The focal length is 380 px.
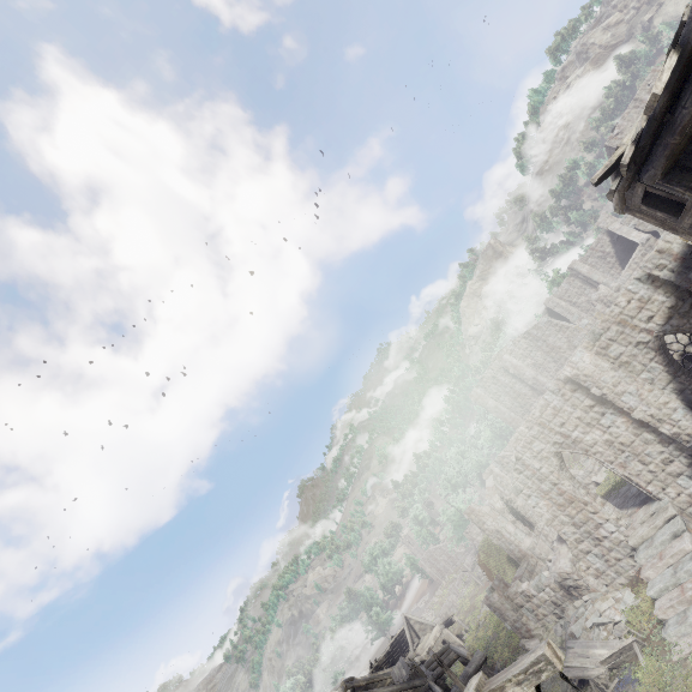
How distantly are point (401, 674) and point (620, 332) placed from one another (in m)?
27.9

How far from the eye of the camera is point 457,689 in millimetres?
19592

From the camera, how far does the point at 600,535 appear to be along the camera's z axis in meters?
17.6

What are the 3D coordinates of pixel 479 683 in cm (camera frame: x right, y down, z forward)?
(160, 402, 446)

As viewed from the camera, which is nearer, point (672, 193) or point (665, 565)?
point (672, 193)

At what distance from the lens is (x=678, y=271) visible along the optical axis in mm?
13956

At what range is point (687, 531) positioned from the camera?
1440cm

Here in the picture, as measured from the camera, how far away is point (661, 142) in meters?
8.42

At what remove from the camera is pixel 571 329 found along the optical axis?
34.5m

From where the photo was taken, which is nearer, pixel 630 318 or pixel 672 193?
pixel 672 193

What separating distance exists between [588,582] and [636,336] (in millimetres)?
11921

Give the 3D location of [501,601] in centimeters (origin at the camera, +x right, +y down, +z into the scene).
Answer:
(884, 1446, 2128)

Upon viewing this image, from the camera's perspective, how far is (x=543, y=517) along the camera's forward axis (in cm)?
1909

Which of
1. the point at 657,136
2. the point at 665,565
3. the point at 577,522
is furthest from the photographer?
the point at 577,522

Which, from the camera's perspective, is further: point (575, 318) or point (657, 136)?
point (575, 318)

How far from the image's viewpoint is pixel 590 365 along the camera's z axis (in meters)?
16.3

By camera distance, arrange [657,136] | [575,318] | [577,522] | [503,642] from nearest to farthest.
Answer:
1. [657,136]
2. [577,522]
3. [503,642]
4. [575,318]

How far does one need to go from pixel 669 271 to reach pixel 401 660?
3085 cm

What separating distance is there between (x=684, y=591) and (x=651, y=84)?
37.3 meters

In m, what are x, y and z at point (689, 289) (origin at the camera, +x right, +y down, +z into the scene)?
(12.28, -1.98, 13.89)

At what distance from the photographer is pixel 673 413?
14.8 metres

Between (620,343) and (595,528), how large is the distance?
8808 millimetres

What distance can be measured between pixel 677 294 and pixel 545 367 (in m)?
23.5
